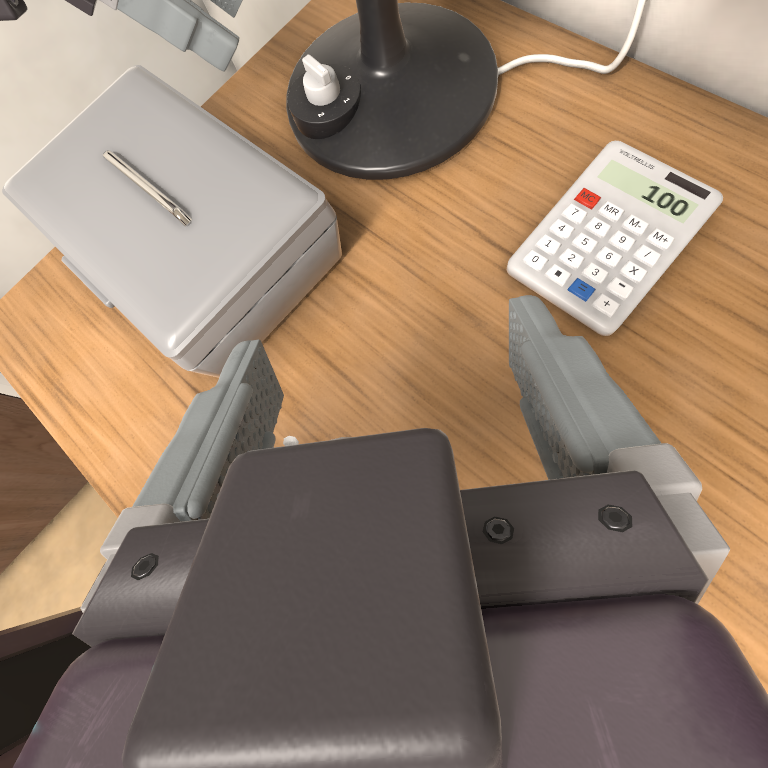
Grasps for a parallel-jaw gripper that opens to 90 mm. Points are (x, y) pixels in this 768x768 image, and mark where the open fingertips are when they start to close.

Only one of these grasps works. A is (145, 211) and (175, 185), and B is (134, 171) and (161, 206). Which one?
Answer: A

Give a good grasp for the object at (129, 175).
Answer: [[132, 202], [161, 174]]

